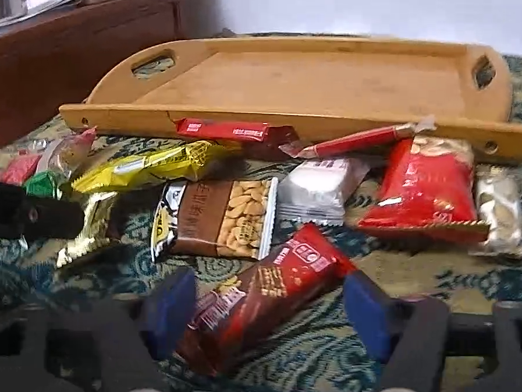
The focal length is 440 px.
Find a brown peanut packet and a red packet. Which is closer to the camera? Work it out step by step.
Brown peanut packet: at (208, 218), depth ≈ 21.5 cm
Red packet: at (256, 300), depth ≈ 16.8 cm
Depths: 16.8 < 21.5
Answer: red packet
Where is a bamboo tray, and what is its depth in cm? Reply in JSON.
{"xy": [331, 87], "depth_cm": 38.2}
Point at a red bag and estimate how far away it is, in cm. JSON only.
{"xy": [425, 195], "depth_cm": 19.0}
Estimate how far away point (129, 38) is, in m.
0.61
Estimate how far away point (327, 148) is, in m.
0.24
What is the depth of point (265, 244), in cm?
20.7
